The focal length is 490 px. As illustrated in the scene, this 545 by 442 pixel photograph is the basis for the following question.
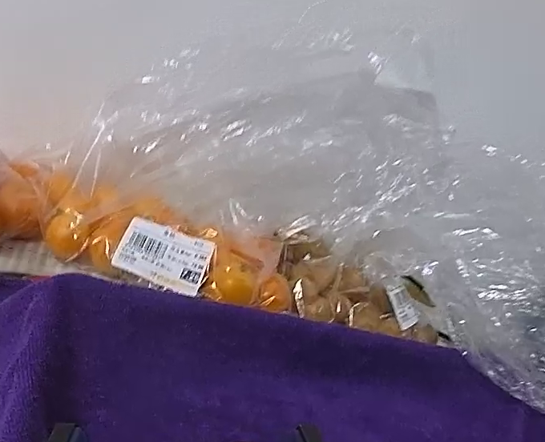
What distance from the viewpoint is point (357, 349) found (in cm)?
27.8

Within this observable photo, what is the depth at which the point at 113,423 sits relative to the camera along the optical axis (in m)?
0.188

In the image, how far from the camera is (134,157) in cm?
32.6

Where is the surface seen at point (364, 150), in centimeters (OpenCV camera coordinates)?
(7.2, -5.6, 38.1)

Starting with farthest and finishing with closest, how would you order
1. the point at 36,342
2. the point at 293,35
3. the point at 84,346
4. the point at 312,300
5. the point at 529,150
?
the point at 529,150 > the point at 293,35 > the point at 312,300 > the point at 84,346 > the point at 36,342

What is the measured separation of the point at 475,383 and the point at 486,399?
0.014 metres

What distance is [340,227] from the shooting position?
0.366 meters

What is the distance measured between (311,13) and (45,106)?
214mm

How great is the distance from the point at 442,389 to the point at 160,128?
0.260m

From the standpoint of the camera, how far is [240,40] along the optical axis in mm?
356

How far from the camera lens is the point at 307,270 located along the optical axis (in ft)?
1.147

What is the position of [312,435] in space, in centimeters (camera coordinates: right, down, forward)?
(1.1, 5.2, 11.2)

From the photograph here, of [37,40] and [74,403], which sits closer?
[74,403]

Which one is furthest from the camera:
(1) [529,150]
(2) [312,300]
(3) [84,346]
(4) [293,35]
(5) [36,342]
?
(1) [529,150]

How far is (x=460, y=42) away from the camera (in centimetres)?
40.3

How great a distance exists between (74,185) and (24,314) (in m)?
0.133

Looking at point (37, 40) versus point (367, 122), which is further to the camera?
point (367, 122)

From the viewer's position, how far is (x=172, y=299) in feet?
0.787

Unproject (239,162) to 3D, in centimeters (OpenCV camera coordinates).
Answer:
(-2.3, -4.3, 35.8)

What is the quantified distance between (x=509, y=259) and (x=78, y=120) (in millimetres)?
338

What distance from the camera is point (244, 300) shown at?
0.304 m

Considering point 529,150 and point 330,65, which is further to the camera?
point 529,150

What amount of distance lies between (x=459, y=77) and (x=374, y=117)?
10.9cm
